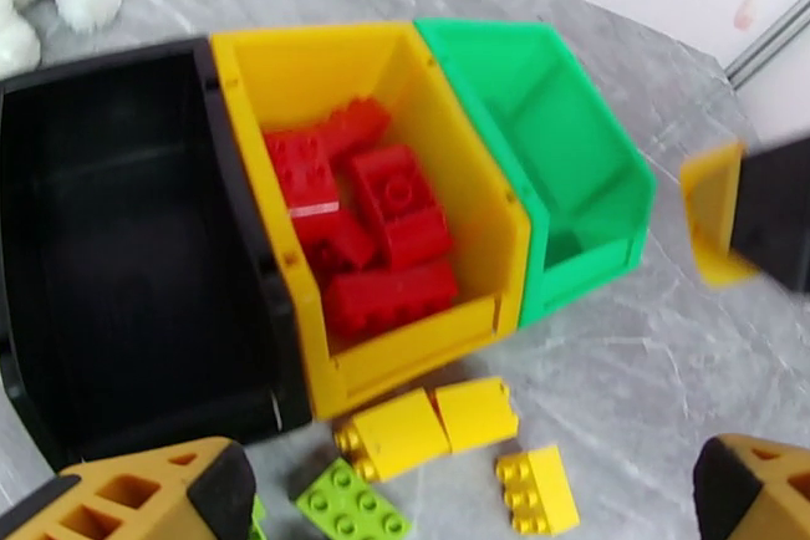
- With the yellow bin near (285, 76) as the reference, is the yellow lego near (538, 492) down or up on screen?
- down
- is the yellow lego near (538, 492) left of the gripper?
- nope
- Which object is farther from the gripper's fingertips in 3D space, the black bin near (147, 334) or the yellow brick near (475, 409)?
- the black bin
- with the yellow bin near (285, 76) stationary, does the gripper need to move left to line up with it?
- yep
